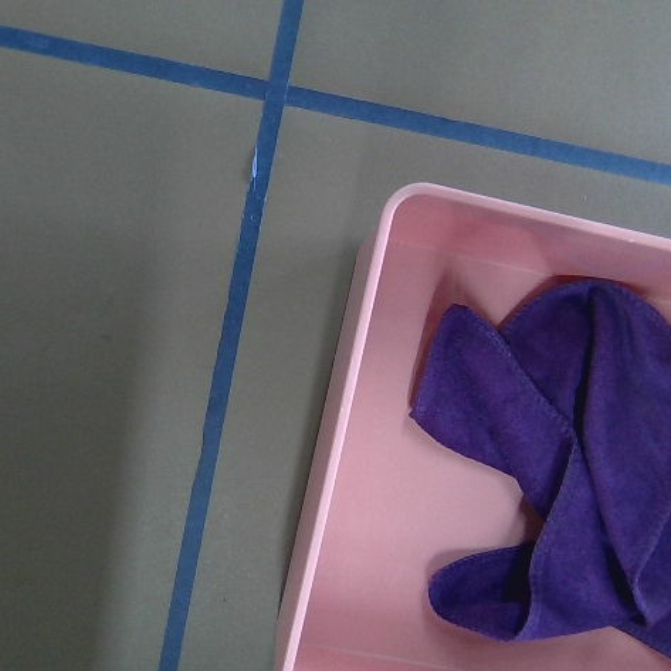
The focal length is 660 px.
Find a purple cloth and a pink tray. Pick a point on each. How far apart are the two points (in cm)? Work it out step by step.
Purple cloth: at (585, 400), depth ~ 34.2 cm
Pink tray: at (395, 507), depth ~ 35.3 cm
Gap across the image ~ 11.4 cm
Depth gap = 35.3 - 34.2 = 1.1 cm
Straight-line distance = sqrt(gap across the image**2 + depth gap**2) = sqrt(11.4**2 + 1.1**2) = 11.5 cm
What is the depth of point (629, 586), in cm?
33.8
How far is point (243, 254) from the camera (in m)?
0.340
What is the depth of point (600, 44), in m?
0.341
